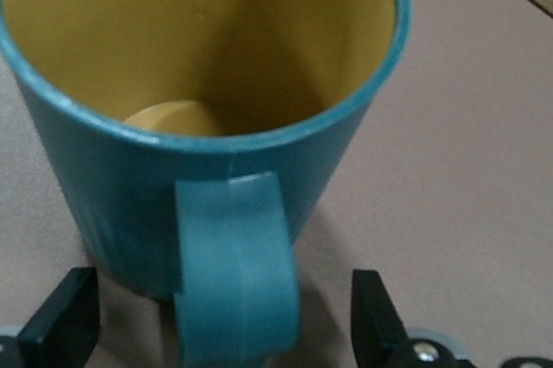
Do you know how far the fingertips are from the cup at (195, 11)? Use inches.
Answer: 3.6 inches
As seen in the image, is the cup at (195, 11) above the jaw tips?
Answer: yes
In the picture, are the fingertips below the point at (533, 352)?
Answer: no
